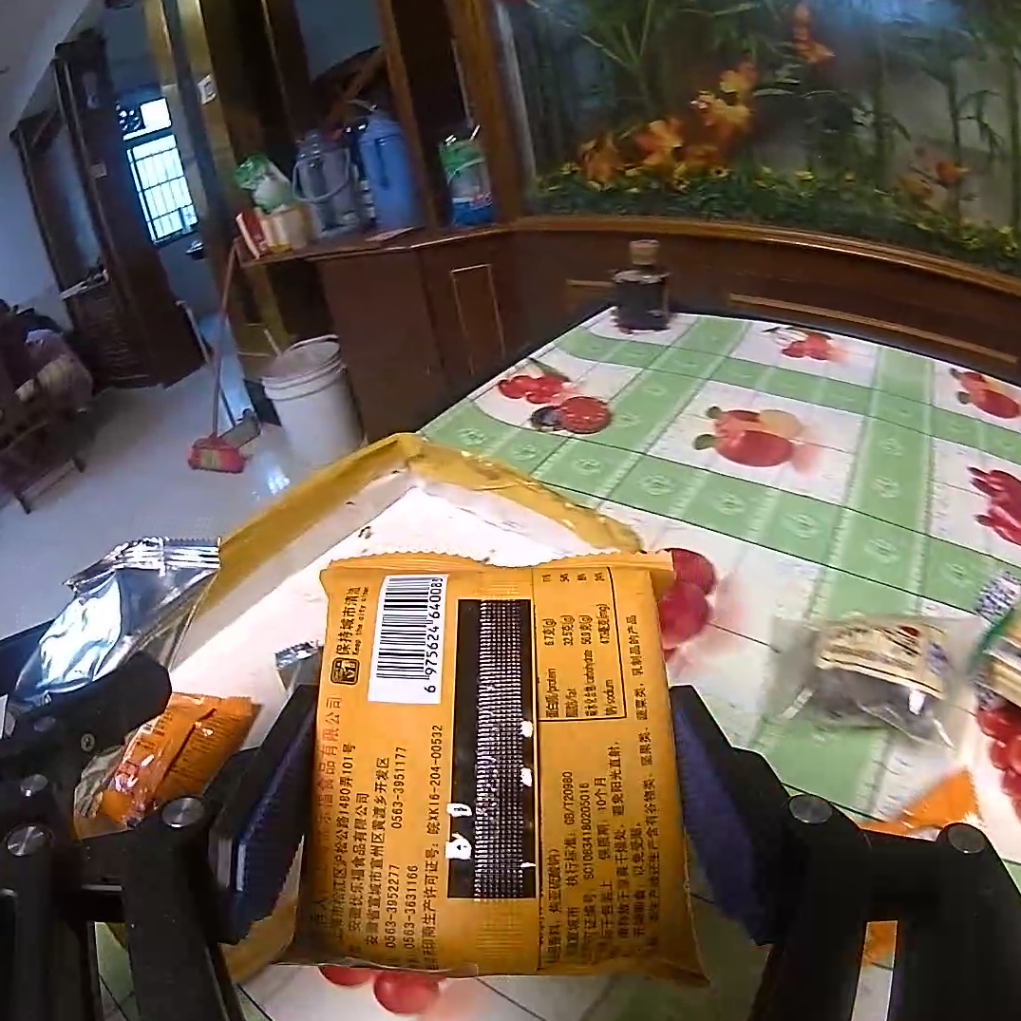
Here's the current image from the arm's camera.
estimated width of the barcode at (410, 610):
1.4 cm
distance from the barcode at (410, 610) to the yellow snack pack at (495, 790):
4.0 cm
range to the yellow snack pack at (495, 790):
9.5 cm
